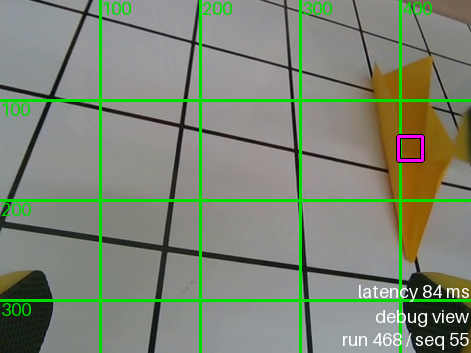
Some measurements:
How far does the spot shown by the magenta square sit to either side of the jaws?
Should be 17.2 cm to the right.

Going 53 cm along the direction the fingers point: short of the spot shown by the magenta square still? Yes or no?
No

